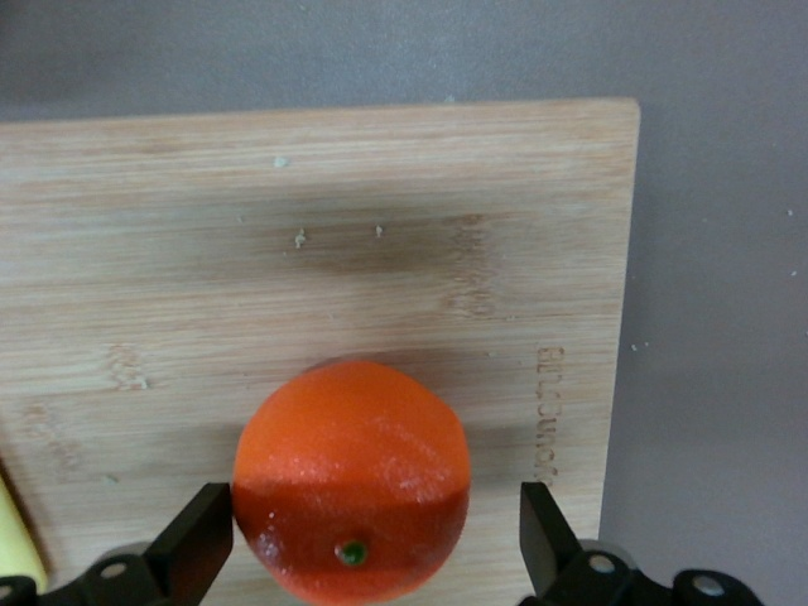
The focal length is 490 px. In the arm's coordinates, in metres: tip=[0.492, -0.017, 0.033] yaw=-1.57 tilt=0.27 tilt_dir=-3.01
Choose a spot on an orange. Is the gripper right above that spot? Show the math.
Orange: at (351, 479)
Where the gripper would land: (377, 493)
Error right in the picture ≈ -0.005 m
Error up in the picture ≈ 0.028 m
Picture right, in the arm's axes = (cos(yaw), sin(yaw)) = (cos(-1.57), sin(-1.57)) = (0.001, -1.000)
Picture up, in the arm's axes = (-sin(yaw), cos(yaw)) = (1.000, 0.001)
Move = error right * picture right + error up * picture up = -0.005 * (0.001, -1.000) + 0.028 * (1.000, 0.001) = (0.028, 0.005) m
Goal = tip + move = (0.492, -0.017) + (0.028, 0.005) = (0.520, -0.012) m
Distance to move = sqrt(0.028^2 + 0.005^2) = 0.028 m
Lined up (within 0.02 m)? 0.028 >= 0.02, so no
